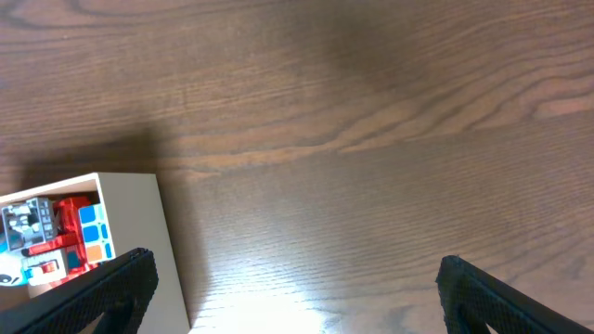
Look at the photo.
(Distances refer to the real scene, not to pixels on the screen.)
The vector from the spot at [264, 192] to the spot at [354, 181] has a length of 0.10 metres.
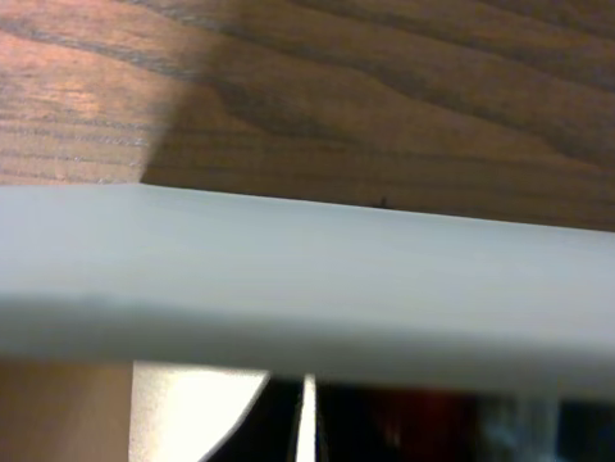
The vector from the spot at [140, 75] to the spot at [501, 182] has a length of 0.11 metres.
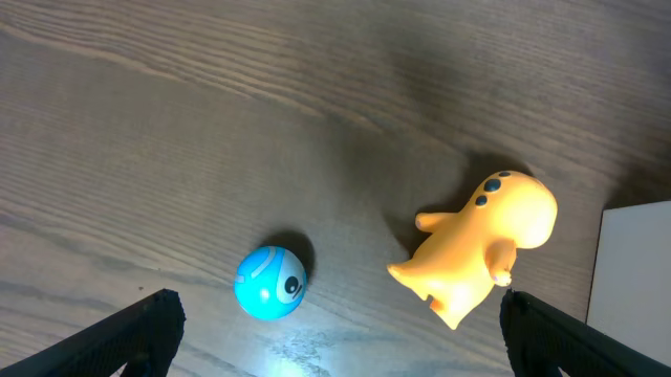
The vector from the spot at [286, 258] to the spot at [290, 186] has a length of 0.08 metres.
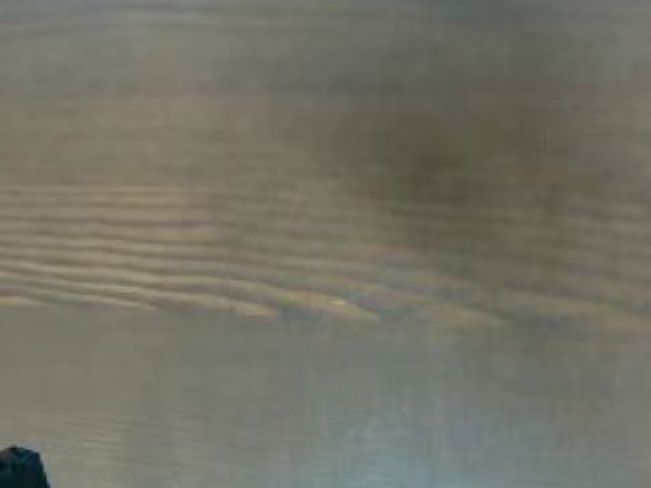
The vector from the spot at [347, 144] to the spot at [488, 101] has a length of 0.09 metres.
